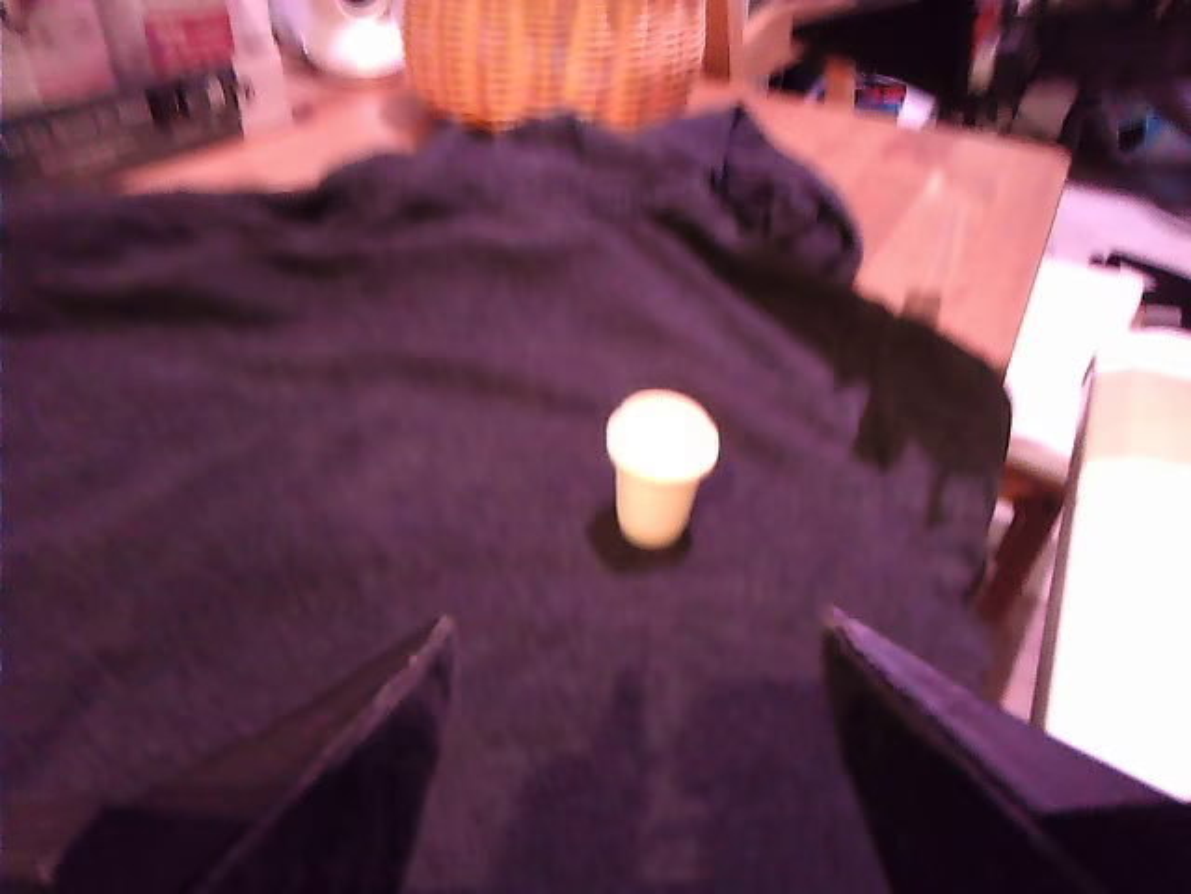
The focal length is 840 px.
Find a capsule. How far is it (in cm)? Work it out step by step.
Pixel: (661, 468)
Edge pixels: (615, 469), (711, 469)
Apparent span = 711 - 615 = 96 px
Actual span: about 3.1 cm
Distance from the camera = focal length * actual span / apparent span = 840 * 3.1 / 96 = 27.1 cm
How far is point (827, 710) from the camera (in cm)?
24.0
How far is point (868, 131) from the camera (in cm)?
67.8
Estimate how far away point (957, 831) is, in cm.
8.6
